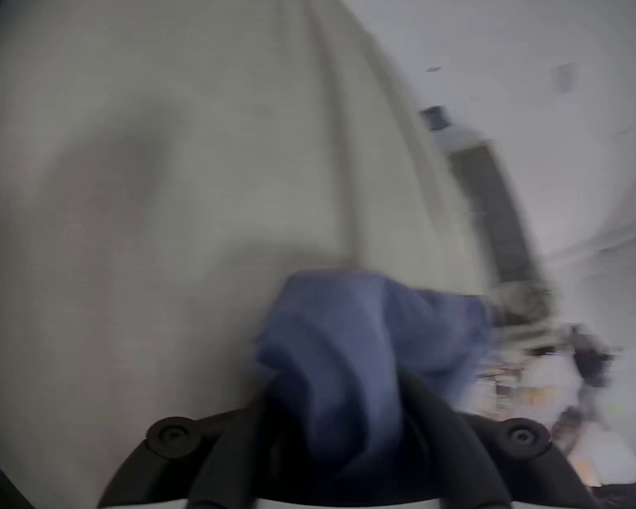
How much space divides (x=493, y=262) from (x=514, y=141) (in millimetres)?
957

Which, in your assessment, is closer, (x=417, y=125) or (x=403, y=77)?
(x=417, y=125)

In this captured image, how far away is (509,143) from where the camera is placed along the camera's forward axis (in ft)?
3.620

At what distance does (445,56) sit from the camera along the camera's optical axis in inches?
27.33

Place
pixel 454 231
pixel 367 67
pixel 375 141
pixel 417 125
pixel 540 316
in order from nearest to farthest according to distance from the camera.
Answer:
pixel 375 141
pixel 367 67
pixel 454 231
pixel 417 125
pixel 540 316

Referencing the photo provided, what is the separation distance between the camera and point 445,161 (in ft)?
3.200

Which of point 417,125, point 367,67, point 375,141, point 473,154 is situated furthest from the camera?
point 473,154

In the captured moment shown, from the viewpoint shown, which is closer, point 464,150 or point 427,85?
point 427,85

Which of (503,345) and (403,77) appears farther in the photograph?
(403,77)

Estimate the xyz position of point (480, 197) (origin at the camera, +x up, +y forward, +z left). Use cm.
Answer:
(30.3, 102.6, -87.0)

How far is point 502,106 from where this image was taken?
0.865 m

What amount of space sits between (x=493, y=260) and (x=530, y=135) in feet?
3.332

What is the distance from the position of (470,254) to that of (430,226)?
528mm

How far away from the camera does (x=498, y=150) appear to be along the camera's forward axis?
117.9 centimetres

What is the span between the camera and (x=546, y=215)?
186.7 cm

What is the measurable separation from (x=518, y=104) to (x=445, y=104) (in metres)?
0.491

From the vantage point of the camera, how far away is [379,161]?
23.0 cm

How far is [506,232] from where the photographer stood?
2.940 ft

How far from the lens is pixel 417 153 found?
16.36 inches

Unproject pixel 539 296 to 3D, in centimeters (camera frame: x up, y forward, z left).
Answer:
(-20.4, 69.1, -94.6)

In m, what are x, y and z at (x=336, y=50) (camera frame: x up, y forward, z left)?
(0.260, 0.222, -0.016)

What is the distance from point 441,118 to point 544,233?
9.746 feet

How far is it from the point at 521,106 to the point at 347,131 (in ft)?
4.923
